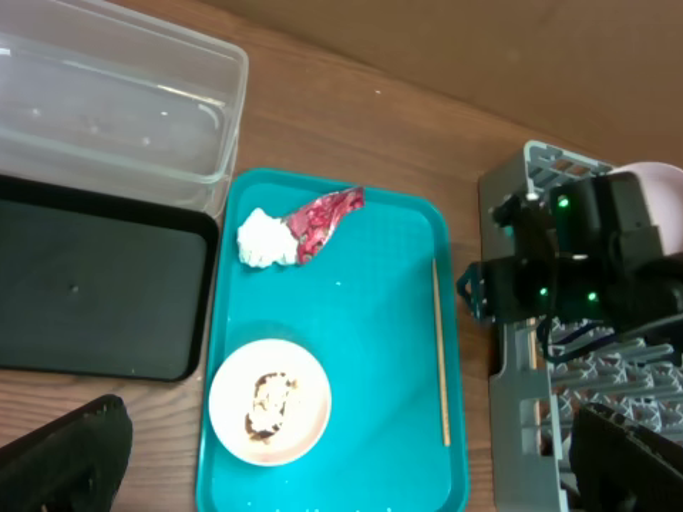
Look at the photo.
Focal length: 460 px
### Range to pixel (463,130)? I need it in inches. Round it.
Roughly 30 in from the viewpoint.

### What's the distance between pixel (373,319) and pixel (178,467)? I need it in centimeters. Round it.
27 cm

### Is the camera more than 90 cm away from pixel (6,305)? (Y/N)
N.

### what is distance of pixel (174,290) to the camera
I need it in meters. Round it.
Around 0.51 m.

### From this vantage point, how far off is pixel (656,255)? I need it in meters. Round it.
Pixel (656,255) sits about 0.36 m away.

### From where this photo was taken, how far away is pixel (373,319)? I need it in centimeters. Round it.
About 58 cm from the camera.

